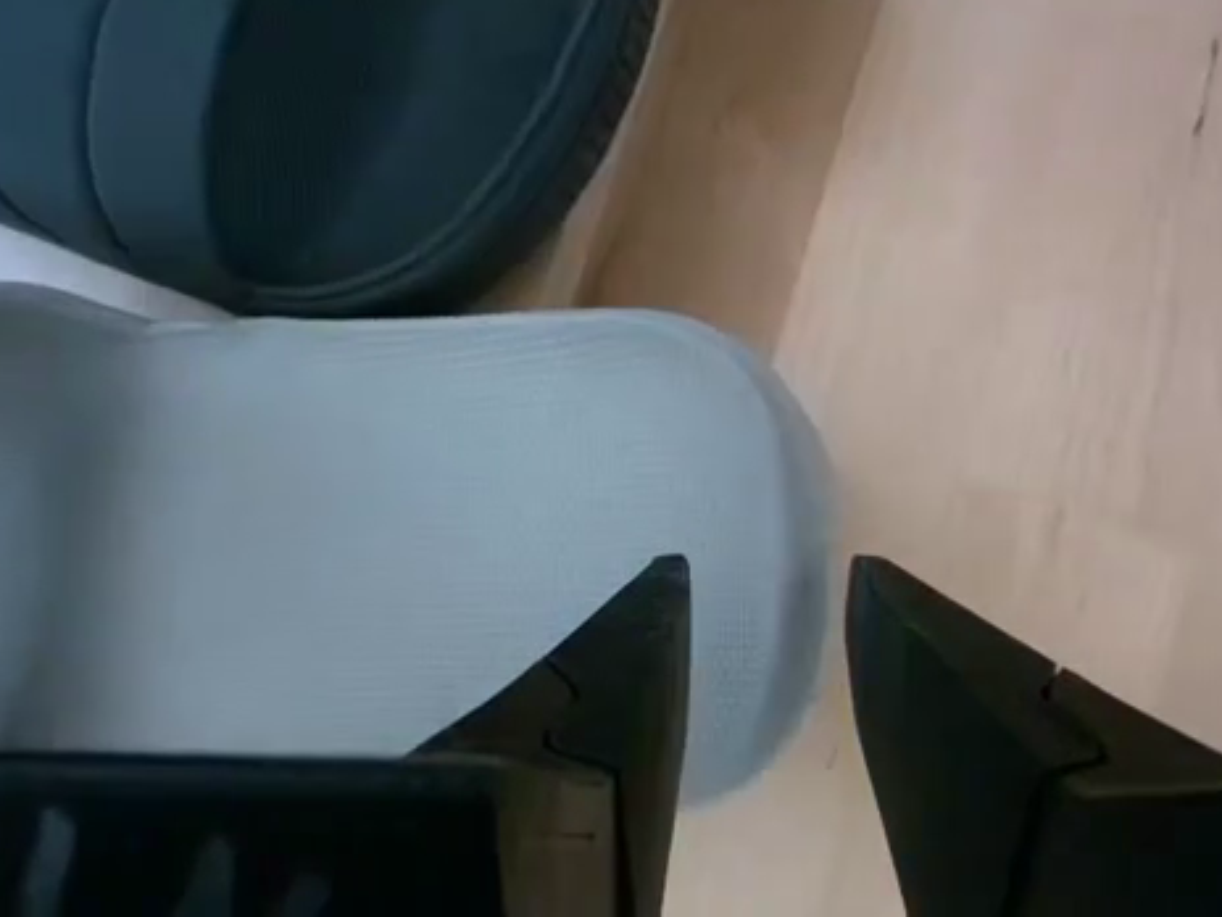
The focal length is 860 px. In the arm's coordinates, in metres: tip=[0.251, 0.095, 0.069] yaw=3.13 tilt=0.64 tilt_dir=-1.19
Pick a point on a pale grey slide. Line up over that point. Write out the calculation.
Pale grey slide: pixel (233, 536)
Spot straight below the gripper: (773, 606)
Offset right in the picture ≈ -0.099 m
Offset up in the picture ≈ 0.014 m
Picture right, in the arm's axes = (cos(yaw), sin(yaw)) = (cos(3.13), sin(3.13)) = (-1.000, 0.012)
Picture up, in the arm's axes = (-sin(yaw), cos(yaw)) = (-0.012, -1.000)
Move = offset right × picture right + offset up × picture up = -0.099 × (-1.000, 0.012) + 0.014 × (-0.012, -1.000) = (0.099, -0.015) m
Goal = tip + move = (0.251, 0.095) + (0.099, -0.015) = (0.350, 0.080) m
Distance to move = √(0.099² + (-0.015)²) = 0.100 m
Lined up already (within 0.02 m)? 0.100 ≥ 0.02, so no
